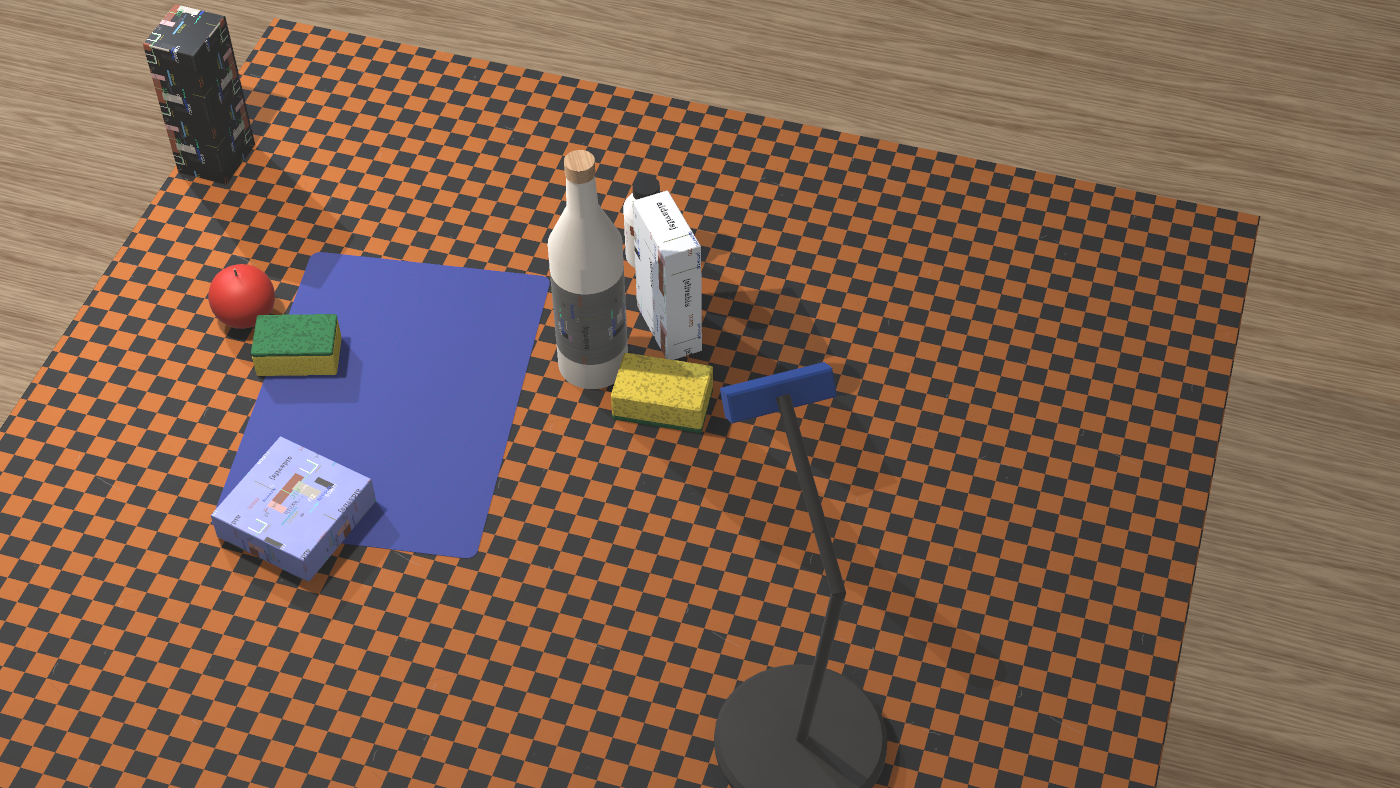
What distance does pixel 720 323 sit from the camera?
7.470 ft

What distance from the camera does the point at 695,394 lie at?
2.160m

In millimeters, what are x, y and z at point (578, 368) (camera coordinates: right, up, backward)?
(-129, 27, -2195)

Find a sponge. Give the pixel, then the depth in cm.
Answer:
[662, 392], 216.2 cm

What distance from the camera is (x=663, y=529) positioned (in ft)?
6.883

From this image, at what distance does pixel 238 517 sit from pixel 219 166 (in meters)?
0.522

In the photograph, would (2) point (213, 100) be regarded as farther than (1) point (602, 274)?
Yes

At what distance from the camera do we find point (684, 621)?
2.026 metres

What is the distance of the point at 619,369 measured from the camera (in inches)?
85.98

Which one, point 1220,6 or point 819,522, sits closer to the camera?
point 819,522

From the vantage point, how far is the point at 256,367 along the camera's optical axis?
7.277ft

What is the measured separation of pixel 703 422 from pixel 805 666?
32.6 cm

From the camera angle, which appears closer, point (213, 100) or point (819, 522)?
point (819, 522)

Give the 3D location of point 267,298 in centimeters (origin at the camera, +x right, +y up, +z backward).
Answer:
(-47.0, 10.4, -224.7)

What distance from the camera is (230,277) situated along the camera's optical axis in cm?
223.6

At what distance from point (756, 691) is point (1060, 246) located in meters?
0.696

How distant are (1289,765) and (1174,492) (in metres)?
0.858

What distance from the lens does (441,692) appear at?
77.80 inches
